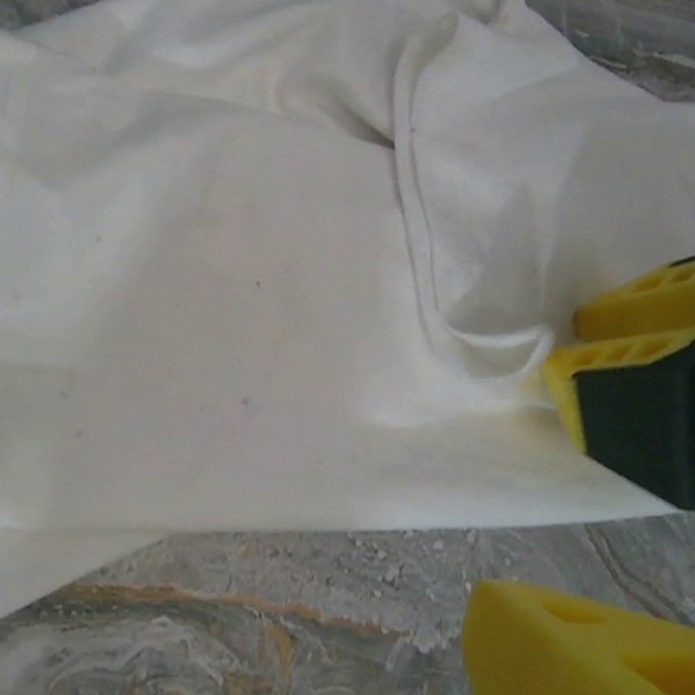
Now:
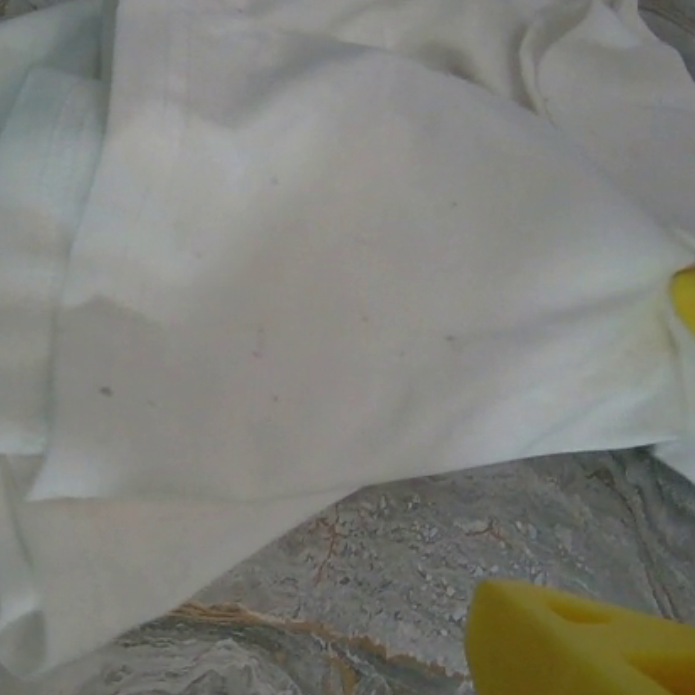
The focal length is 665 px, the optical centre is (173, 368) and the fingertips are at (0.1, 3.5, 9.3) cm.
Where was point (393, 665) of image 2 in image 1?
[328, 628]
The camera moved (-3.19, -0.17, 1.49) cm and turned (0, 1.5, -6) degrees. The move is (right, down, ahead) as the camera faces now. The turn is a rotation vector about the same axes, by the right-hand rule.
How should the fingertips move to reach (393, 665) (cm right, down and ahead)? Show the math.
Same point in image 1: (328, 628)
Lens distortion: small
Corrected for the turn = (328, 628) rotated by (0, -1.5, 6) degrees = (282, 640)
Disparity in x = 282 - 393 = -111 px
Pixels from centre = 282 - 173 = 109 px
Depth = (focal length · move right - pixels from centre · move ahead) / disparity = (665 · (-3.19) - 109 · 1.49) / (-111) = (-2121.35 - 162.41) / (-111) = -2283.76 / (-111) = 20.6 cm
Right of the camera ≈ 6.9 cm
Down from the camera ≈ 9.3 cm
From the fingertips = (right, down, depth) - fingertips = (6.9, 9.3, 20.6) - (0.1, 3.5, 9.3) = (6.8, 5.8, 11.3) cm
If I closed now, would that point be between the fingertips? no
